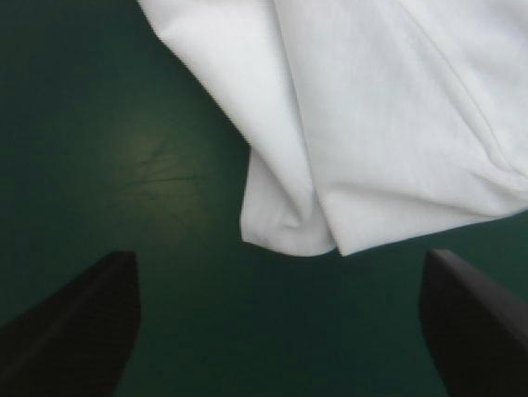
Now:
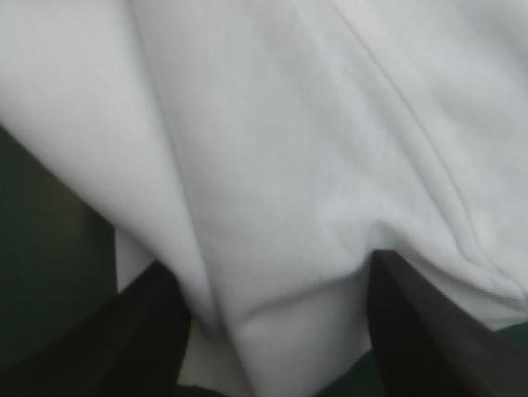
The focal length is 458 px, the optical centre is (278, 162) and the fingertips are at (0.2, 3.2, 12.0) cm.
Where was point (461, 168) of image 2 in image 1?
[486, 103]
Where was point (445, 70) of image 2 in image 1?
[473, 39]
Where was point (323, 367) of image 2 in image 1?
[381, 230]
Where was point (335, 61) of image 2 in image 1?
[400, 36]
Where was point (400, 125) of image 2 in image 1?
[442, 75]
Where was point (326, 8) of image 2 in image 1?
[394, 2]
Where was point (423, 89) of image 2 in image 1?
[458, 52]
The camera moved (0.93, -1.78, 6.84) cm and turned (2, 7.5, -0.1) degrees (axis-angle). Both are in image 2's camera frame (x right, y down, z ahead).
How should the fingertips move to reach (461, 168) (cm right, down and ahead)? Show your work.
In image 1: (486, 103)
Lens distortion: small
With the camera's turn undone = (486, 103) rotated by (-2, -7.5, 0.1) degrees = (417, 122)
Parallax in y = 122 - 168 = -46 px
Pixels from centre = 122 - 162 = -40 px
Depth = (focal length * move down - pixels from centre * move ahead) / parallax = (458 * (-1.78) - (-40) * 6.84) / (-46) = (-815.24 - (-273.6)) / (-46) = -541.64 / (-46) = 11.8 cm
Right of the camera = (x - centre x) * depth / focal length = (461 - 278) * 11.8 / 458 = 4.7 cm
Down from the camera = (y - centre y) * depth / focal length = (168 - 162) * 11.8 / 458 = 0.2 cm
From the fingertips = (right, down, depth) - fingertips = (4.7, 0.2, 11.8) - (0.2, 3.2, 12.0) = (4.5, -3.0, -0.2) cm
Is that point where the fingertips would close? no
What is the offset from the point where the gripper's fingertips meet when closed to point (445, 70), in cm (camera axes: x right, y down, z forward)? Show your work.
In image 1: (473, 39)
Lens distortion: small
With the camera's turn undone = (473, 39) rotated by (-2, -7.5, 0.1) degrees = (404, 61)
Parallax in x = 404 - 445 = -41 px
Pixels from centre = 404 - 278 = 126 px
Depth = (focal length * move right - pixels from centre * move ahead) / parallax = (458 * 0.93 - 126 * 6.84) / (-41) = (425.94 - 861.84) / (-41) = -435.9 / (-41) = 10.6 cm
Right of the camera = (x - centre x) * depth / focal length = (445 - 278) * 10.6 / 458 = 3.9 cm
Down from the camera = (y - centre y) * depth / focal length = (70 - 162) * 10.6 / 458 = -2.1 cm
From the fingertips = (right, down, depth) - fingertips = (3.9, -2.1, 10.6) - (0.2, 3.2, 12.0) = (3.7, -5.3, -1.4) cm
Is that point where the fingertips would close? no
